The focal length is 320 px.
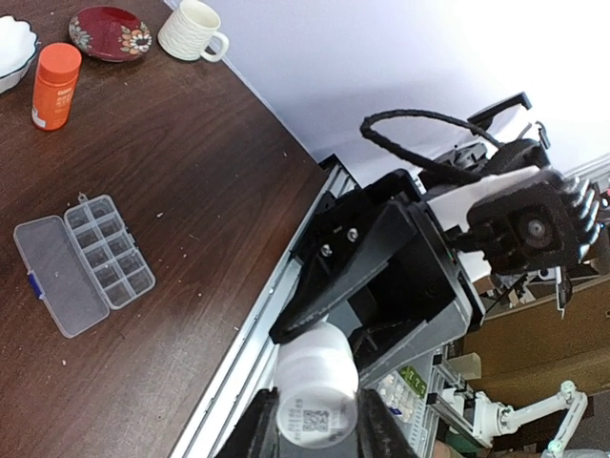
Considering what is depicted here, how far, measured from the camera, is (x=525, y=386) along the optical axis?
2.039 meters

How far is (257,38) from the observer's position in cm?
60.5

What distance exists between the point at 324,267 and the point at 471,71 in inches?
22.08

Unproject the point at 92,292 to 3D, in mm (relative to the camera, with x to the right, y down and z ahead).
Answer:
(-246, 60, 297)

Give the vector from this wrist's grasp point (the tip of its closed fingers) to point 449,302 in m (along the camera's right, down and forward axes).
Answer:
(0.064, -0.022, 0.049)

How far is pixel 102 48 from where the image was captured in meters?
0.384

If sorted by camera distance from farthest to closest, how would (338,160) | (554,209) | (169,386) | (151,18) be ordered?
(338,160)
(151,18)
(169,386)
(554,209)

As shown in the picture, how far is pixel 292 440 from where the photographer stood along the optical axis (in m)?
0.083

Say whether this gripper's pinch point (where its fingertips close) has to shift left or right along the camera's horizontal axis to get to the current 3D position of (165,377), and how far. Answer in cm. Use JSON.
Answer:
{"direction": "left", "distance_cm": 17.4}

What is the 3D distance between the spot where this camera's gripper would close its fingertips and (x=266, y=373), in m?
0.360

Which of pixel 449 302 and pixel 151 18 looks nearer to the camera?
pixel 449 302

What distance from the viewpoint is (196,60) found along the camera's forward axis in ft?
1.771

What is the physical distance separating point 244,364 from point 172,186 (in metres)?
0.266

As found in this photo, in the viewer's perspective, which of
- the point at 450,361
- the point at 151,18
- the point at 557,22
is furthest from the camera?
the point at 450,361

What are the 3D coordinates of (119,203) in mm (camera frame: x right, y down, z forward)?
(-247, -45, 357)

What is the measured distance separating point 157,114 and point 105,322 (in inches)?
12.63

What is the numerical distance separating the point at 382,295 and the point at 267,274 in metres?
0.332

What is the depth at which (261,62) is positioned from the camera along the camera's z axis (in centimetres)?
64.1

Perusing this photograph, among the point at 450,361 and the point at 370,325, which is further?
the point at 450,361

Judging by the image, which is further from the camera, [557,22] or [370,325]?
[557,22]

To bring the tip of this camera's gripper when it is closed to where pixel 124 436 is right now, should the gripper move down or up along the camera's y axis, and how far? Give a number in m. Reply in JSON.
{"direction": "down", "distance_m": 0.161}

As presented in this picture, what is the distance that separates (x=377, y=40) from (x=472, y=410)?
102.2 cm

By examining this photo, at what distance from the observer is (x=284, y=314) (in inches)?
5.03

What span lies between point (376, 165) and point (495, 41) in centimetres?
38.2

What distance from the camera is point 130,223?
36.0 centimetres

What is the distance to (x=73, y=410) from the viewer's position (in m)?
0.234

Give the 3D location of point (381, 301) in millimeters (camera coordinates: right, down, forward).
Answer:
(39, 35, 178)
